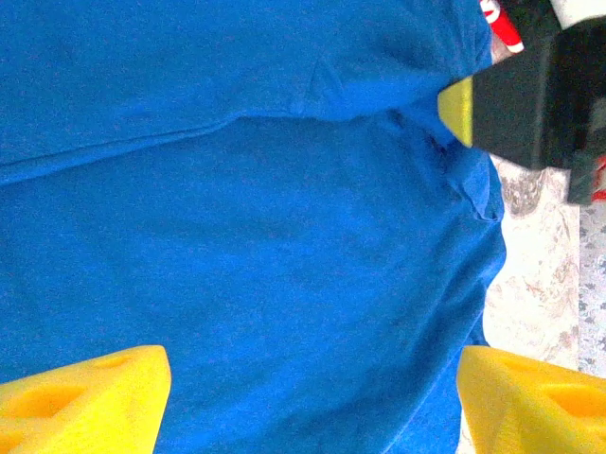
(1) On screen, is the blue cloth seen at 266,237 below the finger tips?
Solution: no
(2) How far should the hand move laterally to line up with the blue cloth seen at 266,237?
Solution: 2.3 cm left
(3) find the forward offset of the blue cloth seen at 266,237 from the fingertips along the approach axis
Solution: 9.4 cm
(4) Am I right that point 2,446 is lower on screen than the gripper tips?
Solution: yes
